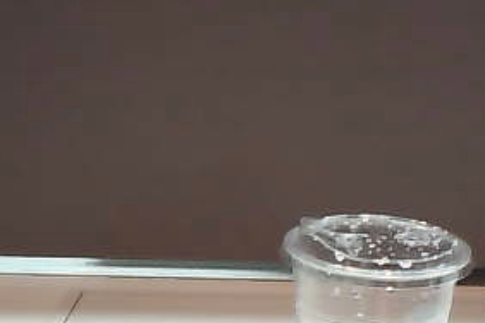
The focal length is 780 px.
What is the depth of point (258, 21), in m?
0.660
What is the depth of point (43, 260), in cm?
74.4
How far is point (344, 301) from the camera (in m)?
0.373
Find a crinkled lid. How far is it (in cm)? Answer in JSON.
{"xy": [368, 246], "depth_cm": 39.1}
